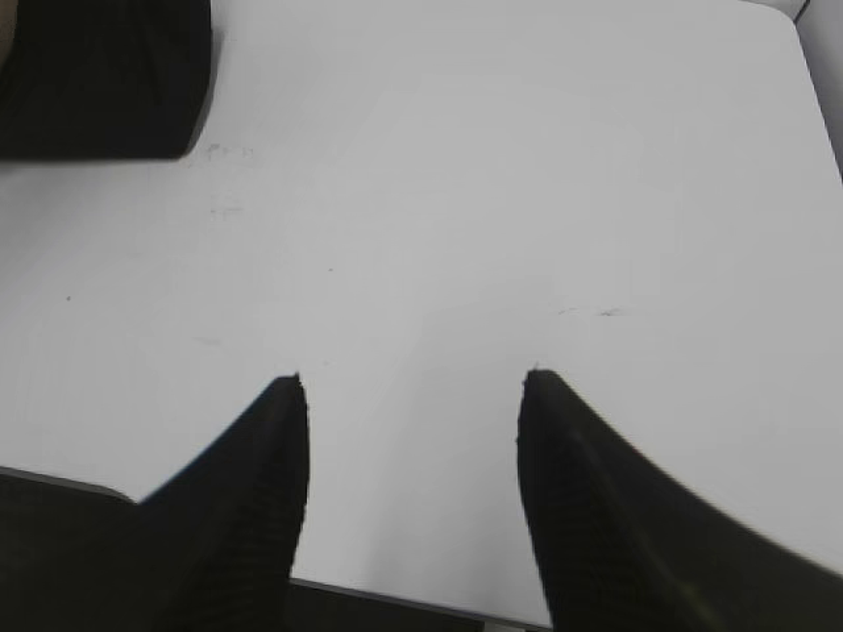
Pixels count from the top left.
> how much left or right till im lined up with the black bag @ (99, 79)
Left: 18.5 centimeters
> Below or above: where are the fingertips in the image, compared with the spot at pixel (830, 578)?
Above
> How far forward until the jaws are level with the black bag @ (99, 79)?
31.5 centimeters
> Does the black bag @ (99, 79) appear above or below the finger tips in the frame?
Above
